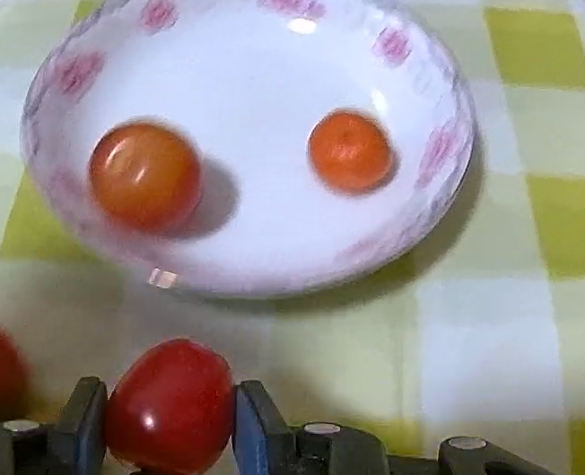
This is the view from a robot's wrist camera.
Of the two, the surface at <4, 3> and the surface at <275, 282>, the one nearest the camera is the surface at <275, 282>.
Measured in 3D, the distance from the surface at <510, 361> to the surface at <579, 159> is 112 mm.
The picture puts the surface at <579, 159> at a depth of 294 mm.
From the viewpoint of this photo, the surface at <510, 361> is 239 mm away.
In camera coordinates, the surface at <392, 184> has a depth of 267 mm.
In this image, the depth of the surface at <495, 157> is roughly 293 mm.
